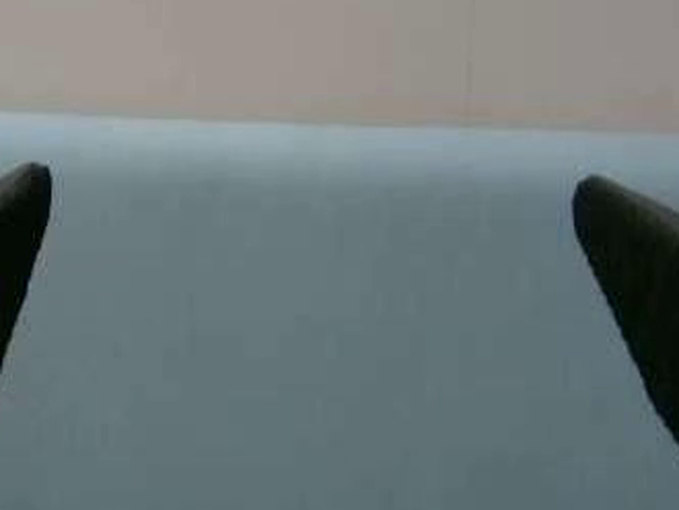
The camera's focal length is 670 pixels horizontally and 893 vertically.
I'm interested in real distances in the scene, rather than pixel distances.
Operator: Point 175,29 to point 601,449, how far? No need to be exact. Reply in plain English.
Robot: approx 32 centimetres
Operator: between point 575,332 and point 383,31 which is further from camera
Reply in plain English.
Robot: That would be point 383,31.
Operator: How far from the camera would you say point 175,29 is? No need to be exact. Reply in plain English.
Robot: Somewhere near 45 centimetres.
